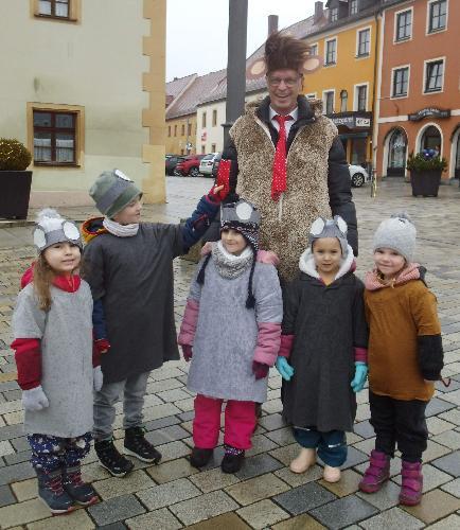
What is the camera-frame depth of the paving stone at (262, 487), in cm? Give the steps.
Opposite edges: (231, 497), (281, 480)
Physical span parallel to the image plane ~ 25.0 cm
Span in the image = sqrt((281 - 231)**2 + (497 - 480)**2) = 53 px
Focal length ~ 620 px
Distance from the camera = focal length * physical span / span in the image = 620 * 25.0 / 53 = 292.5 cm
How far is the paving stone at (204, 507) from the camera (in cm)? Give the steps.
Opposite edges: (176, 516), (231, 498)
Physical span parallel to the image plane ~ 25.9 cm
Span in the image = sqrt((231 - 176)**2 + (516 - 498)**2) = 58 px
Distance from the camera = focal length * physical span / span in the image = 620 * 25.9 / 58 = 276.9 cm
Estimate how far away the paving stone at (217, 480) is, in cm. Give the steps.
Opposite edges: (193, 483), (239, 478)
Physical span parallel to the image plane ~ 22.3 cm
Span in the image = sqrt((239 - 193)**2 + (483 - 478)**2) = 46 px
Distance from the camera = focal length * physical span / span in the image = 620 * 22.3 / 46 = 300.6 cm
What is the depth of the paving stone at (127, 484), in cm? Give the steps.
Opposite edges: (96, 489), (149, 477)
Physical span parallel to the image plane ~ 26.2 cm
Span in the image = sqrt((149 - 96)**2 + (489 - 477)**2) = 54 px
Distance from the camera = focal length * physical span / span in the image = 620 * 26.2 / 54 = 300.8 cm
